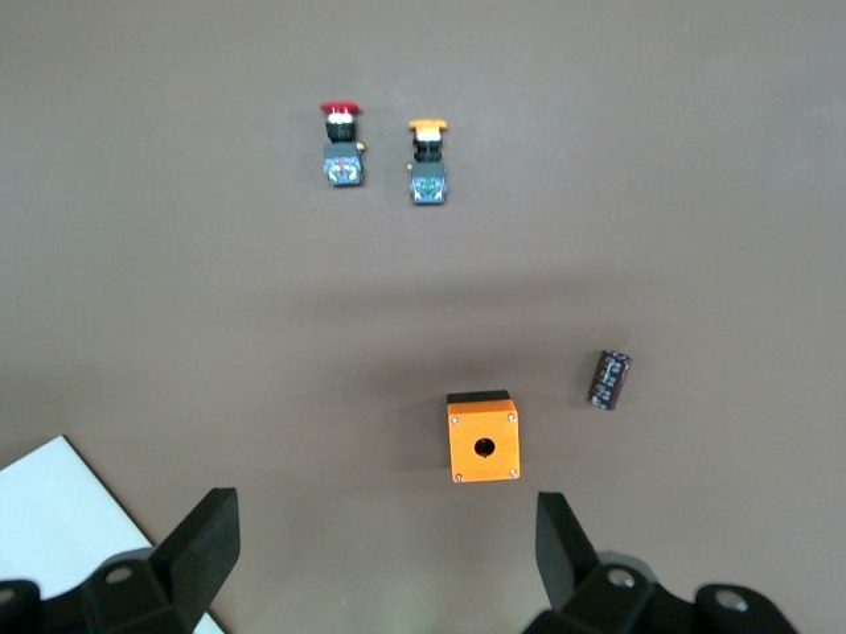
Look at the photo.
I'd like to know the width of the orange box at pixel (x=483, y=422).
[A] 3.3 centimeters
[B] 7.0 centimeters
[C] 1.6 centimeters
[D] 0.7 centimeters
[B] 7.0 centimeters

